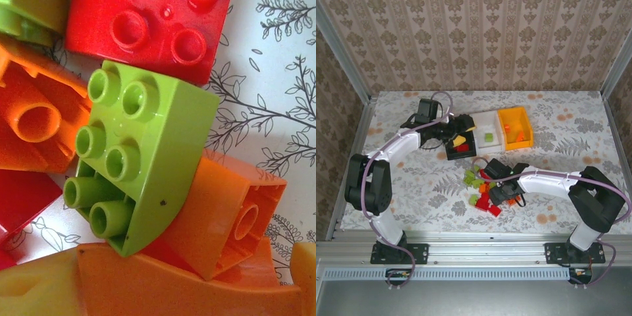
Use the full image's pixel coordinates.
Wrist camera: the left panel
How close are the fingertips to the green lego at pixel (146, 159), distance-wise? 1.9 in
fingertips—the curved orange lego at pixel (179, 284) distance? 0.8 in
